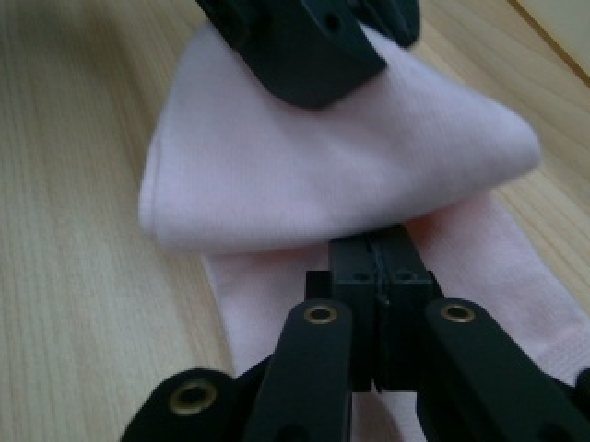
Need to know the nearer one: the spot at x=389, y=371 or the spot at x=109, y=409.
the spot at x=389, y=371

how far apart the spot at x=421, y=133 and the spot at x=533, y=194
74 mm

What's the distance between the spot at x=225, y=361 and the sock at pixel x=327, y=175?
56 mm

